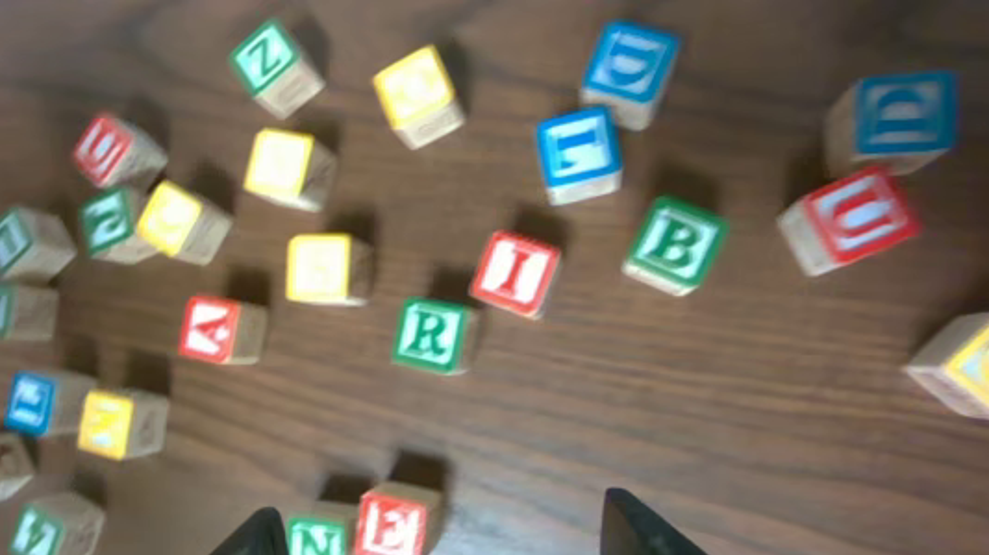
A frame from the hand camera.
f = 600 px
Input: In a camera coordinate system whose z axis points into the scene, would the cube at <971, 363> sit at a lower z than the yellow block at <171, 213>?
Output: yes
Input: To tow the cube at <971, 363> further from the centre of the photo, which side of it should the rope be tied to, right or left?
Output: right
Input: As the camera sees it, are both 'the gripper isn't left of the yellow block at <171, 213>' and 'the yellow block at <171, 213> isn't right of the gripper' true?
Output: yes
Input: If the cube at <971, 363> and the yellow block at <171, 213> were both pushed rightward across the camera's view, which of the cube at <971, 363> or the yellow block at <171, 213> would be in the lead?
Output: the cube
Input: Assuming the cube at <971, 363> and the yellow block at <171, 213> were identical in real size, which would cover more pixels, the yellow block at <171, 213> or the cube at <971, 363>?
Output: the cube
